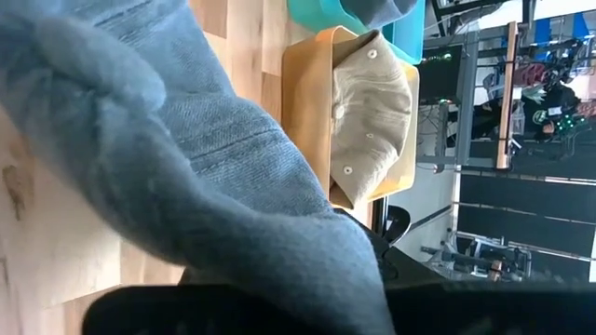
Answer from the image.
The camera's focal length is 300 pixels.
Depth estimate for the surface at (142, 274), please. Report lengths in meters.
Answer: 0.23 m
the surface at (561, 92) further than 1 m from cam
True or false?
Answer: True
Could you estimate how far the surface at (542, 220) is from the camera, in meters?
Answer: 3.99 m
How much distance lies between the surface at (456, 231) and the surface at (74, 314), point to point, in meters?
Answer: 5.19 m
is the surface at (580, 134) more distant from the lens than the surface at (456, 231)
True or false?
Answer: False
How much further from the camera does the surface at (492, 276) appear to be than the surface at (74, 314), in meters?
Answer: 2.88 m
